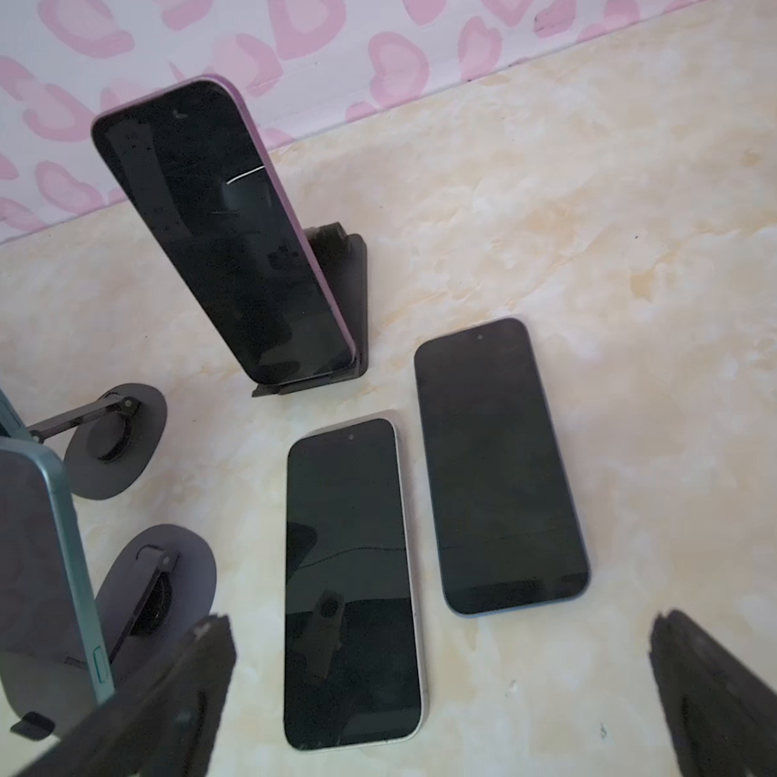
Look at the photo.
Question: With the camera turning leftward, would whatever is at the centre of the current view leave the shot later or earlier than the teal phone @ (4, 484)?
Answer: earlier

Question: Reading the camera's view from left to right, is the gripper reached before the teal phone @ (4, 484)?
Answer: no

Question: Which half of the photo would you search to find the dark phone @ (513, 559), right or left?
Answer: right

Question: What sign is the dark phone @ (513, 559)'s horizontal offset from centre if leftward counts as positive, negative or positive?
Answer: negative

